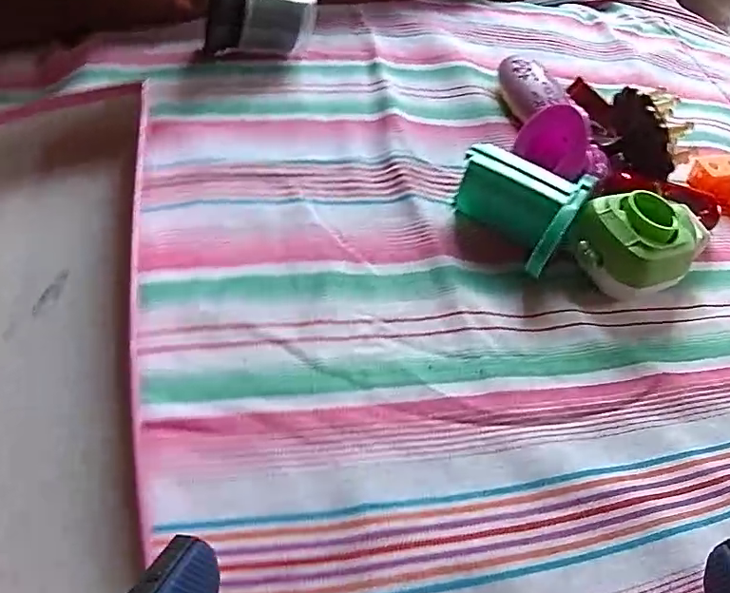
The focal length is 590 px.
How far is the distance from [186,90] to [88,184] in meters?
0.10

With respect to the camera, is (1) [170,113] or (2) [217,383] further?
(1) [170,113]

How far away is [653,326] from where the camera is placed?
257 mm

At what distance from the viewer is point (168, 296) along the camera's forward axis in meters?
0.23

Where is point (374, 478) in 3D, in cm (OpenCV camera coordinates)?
(0.2, 6.2, 19.4)

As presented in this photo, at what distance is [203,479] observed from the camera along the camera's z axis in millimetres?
187

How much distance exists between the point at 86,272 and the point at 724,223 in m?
0.36

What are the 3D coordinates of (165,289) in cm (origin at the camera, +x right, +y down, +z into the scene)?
(-8.4, -0.4, 23.5)

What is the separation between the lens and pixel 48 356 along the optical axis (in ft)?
0.68

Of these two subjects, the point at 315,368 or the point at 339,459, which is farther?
the point at 315,368

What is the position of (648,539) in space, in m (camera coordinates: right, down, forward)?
(0.104, 0.090, 0.184)

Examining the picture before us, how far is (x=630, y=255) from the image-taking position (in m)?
0.24

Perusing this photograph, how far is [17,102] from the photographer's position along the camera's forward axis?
1.058ft

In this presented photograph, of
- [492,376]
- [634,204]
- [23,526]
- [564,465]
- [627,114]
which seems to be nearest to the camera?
[23,526]

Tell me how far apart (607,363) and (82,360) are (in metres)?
0.22

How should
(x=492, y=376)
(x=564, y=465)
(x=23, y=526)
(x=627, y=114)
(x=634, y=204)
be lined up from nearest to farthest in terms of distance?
(x=23, y=526) < (x=564, y=465) < (x=492, y=376) < (x=634, y=204) < (x=627, y=114)

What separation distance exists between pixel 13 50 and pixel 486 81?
35.4 centimetres

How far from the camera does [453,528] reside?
0.18m

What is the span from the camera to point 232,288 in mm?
240

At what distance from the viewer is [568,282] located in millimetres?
267

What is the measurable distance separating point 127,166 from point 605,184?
0.821 feet

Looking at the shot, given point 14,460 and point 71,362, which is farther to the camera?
point 71,362

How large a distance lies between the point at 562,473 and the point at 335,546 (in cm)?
8.9
